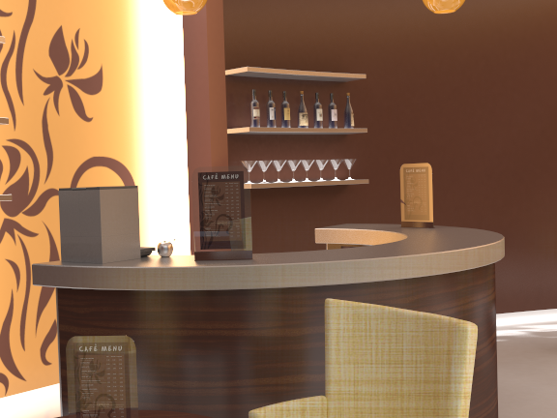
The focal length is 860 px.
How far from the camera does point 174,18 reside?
23.5 feet

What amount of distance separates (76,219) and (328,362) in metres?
1.43

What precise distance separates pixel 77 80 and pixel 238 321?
11.0 feet

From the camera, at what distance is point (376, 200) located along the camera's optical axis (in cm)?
753

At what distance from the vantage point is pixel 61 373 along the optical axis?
387 centimetres

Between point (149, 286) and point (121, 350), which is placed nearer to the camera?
point (121, 350)

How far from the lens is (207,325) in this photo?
360 centimetres

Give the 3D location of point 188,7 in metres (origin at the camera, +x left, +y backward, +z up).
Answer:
(0.56, -5.26, 1.24)

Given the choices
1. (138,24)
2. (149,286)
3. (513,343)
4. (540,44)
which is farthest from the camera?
(540,44)

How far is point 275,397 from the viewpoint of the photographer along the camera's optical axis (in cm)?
362

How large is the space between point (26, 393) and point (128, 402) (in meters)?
3.75

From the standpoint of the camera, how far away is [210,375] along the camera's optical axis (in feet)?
11.8

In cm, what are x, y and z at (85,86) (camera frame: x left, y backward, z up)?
(145, -640, 92)

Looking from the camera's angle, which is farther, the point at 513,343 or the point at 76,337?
the point at 513,343

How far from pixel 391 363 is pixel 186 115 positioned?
203 inches

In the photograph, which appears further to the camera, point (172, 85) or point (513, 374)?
point (172, 85)

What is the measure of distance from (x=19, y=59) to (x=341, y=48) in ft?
8.97

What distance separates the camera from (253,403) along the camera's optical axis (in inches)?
142

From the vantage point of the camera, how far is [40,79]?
19.9ft

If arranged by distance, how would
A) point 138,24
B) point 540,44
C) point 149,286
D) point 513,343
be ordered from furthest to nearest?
point 540,44 → point 513,343 → point 138,24 → point 149,286

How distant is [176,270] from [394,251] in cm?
105

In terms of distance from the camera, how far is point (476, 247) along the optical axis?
13.4 feet

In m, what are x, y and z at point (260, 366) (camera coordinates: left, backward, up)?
(0.08, -3.61, -0.66)
